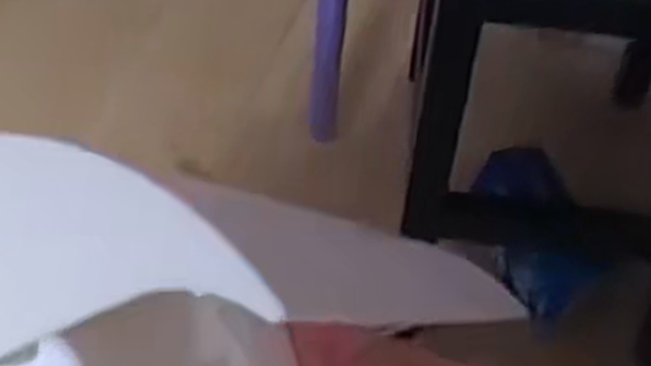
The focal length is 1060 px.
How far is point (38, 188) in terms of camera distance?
0.097 m

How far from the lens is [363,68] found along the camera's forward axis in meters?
1.251

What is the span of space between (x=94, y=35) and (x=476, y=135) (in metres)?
0.500

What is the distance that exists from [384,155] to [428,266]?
2.935ft

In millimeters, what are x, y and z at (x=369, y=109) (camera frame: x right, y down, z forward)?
(50, -85, 1212)

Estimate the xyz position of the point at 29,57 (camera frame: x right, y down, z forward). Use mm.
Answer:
(-337, -144, 1191)

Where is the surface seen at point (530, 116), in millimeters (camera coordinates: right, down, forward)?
(248, -82, 1288)

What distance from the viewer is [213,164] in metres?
1.114

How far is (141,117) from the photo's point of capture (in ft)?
3.790

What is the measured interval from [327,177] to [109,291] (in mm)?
998

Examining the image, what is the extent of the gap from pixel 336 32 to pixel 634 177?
383 millimetres

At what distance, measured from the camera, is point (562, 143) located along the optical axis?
124.5cm

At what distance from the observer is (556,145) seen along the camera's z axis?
4.109 feet

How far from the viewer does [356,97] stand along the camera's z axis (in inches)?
48.32

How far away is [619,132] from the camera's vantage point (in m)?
1.167

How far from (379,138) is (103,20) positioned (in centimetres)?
36.4

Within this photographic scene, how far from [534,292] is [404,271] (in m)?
0.750

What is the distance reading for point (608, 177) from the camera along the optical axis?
3.878 feet
